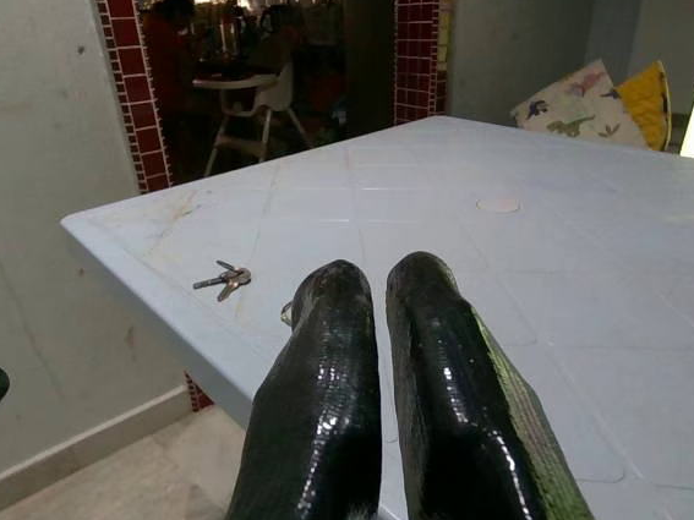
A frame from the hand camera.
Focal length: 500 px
**Question:** Please identify which of the spot at x=260, y=416 and the spot at x=664, y=97 is nearest the camera.
**Answer:** The spot at x=260, y=416

**Question:** Along the viewing direction, how far away is the spot at x=203, y=354, in mm?
**Answer:** Approx. 342 mm

**Question:** Please identify which of the spot at x=535, y=361 and the spot at x=678, y=231 is nearest the camera.
**Answer:** The spot at x=535, y=361

**Question:** What's the camera depth reading for the spot at x=660, y=115, in mm?
**Answer:** Approx. 1191 mm

**Question:** How far back from the lens is the spot at x=595, y=476, in mm?
**Answer:** Approx. 243 mm

**Question:** The spot at x=203, y=354 to the spot at x=660, y=115, how far, in mm?
**Answer:** Approx. 1266 mm

